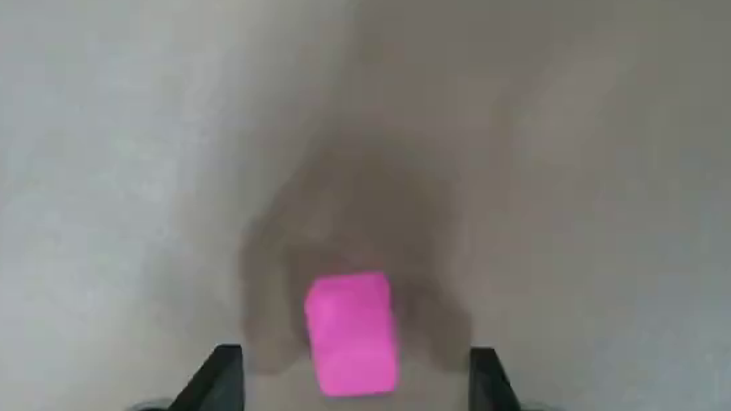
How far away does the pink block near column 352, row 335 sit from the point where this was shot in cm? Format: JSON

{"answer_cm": 14.2}

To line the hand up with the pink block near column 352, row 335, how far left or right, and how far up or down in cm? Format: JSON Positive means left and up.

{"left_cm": 0.1, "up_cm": 1.4}

